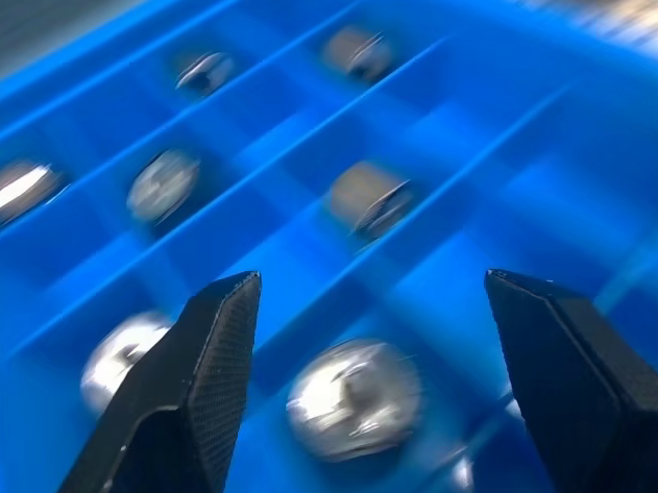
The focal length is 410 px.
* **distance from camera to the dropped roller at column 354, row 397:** 11.5cm.
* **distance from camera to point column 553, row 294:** 7.8cm.
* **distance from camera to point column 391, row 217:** 14.5cm.
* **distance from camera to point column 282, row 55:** 19.4cm.
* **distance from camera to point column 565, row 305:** 7.4cm.
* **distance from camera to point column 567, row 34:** 13.7cm.
